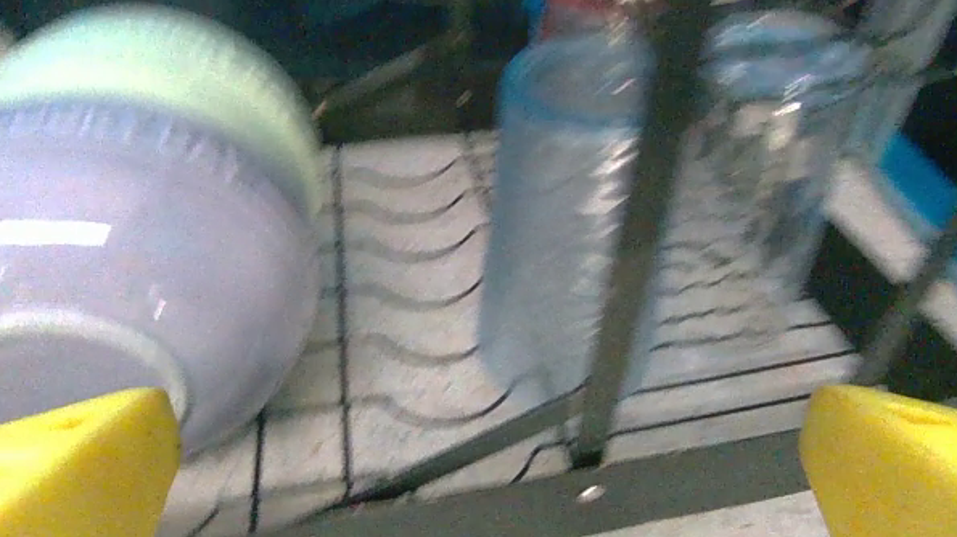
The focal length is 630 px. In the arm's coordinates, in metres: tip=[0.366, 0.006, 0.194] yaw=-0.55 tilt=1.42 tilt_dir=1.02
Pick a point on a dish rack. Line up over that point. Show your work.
Dish rack: pixel (388, 454)
Going straight down, the gripper lands: below the picture
Gap right in the picture: about -0.044 m
Gap up in the picture: about 0.107 m
Picture right, in the arm's axes = (cos(yaw), sin(yaw)) = (cos(-0.55), sin(-0.55)) = (0.853, -0.523)
Picture up, in the arm's axes = (-sin(yaw), cos(yaw)) = (0.523, 0.853)
Move = gap right * picture right + gap up * picture up = -0.044 * (0.853, -0.523) + 0.107 * (0.523, 0.853) = (0.018, 0.114) m
New position = tip + move = (0.366, 0.006) + (0.018, 0.114) = (0.384, 0.120) m
Length of the move = sqrt(0.018^2 + 0.114^2) = 0.115 m
Lined up before moving (within 0.02 m)? 0.115 >= 0.02, so no
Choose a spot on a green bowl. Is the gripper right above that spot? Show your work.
Green bowl: pixel (174, 60)
Going straight down, the gripper lands: below the picture
Gap right in the picture: about -0.122 m
Gap up in the picture: about 0.174 m
Picture right, in the arm's axes = (cos(yaw), sin(yaw)) = (cos(-0.55), sin(-0.55)) = (0.853, -0.523)
Picture up, in the arm's axes = (-sin(yaw), cos(yaw)) = (0.523, 0.853)
Move = gap right * picture right + gap up * picture up = -0.122 * (0.853, -0.523) + 0.174 * (0.523, 0.853) = (-0.013, 0.212) m
New position = tip + move = (0.366, 0.006) + (-0.013, 0.212) = (0.353, 0.218) m
Length of the move = sqrt((-0.013)^2 + 0.212^2) = 0.212 m
Lined up (within 0.02 m)? 0.212 >= 0.02, so no
